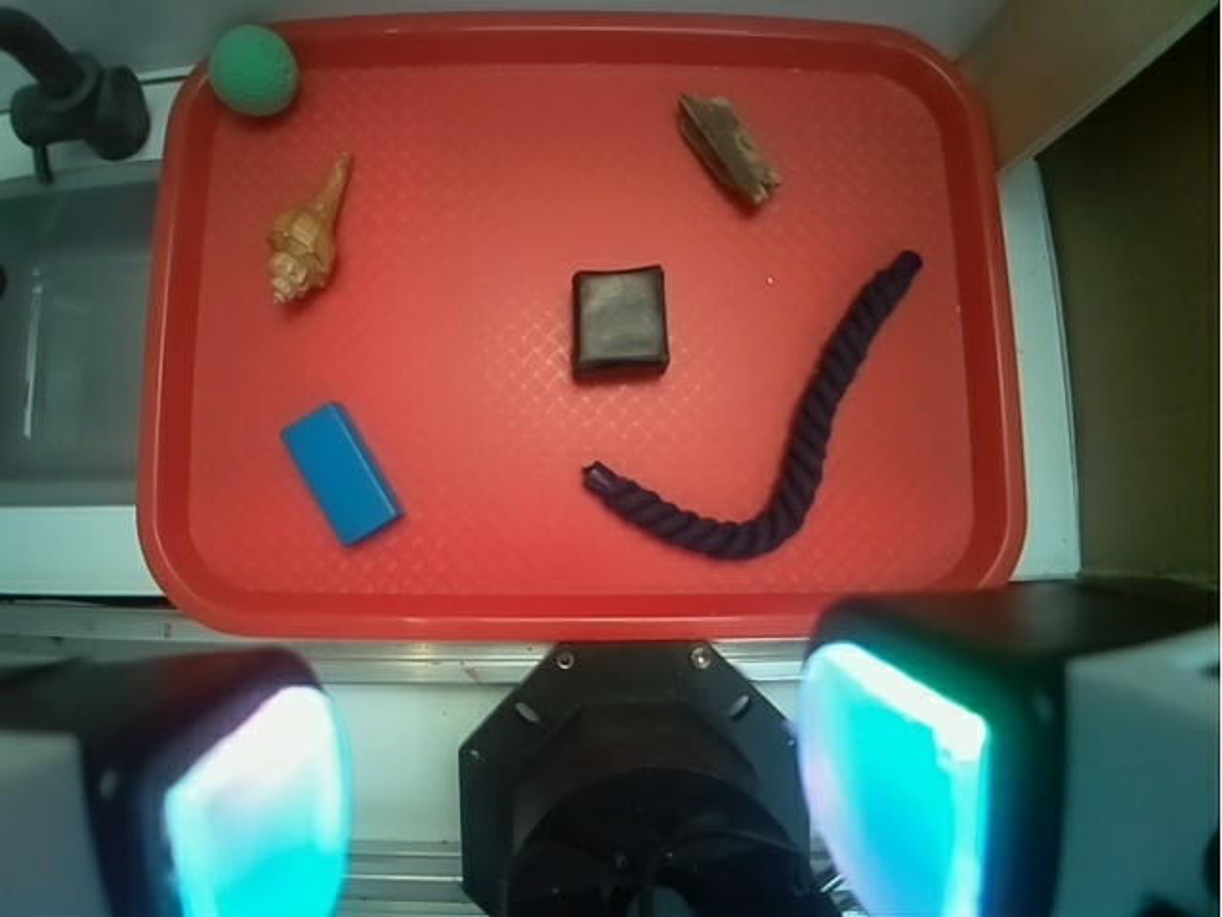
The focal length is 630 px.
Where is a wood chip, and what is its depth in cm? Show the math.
Position in the image: (728, 148)
Edges: (689, 93), (762, 203)
Size in pixels = √((762 − 689)² + (203 − 93)²) = 132 px
Physical size ≈ 6.6 cm
Distance = focal length × physical size ÷ size in pixels = 630 × 6.6 ÷ 132 = 31.5 cm
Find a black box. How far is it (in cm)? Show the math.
Position in the image: (621, 319)
Edges: (615, 272), (622, 365)
Size in pixels = √((622 − 615)² + (365 − 272)²) = 93 px
Physical size ≈ 4.4 cm
Distance = focal length × physical size ÷ size in pixels = 630 × 4.4 ÷ 93 = 29.8 cm
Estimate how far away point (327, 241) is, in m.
0.296
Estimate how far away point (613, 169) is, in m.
0.314
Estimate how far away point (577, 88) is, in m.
0.318
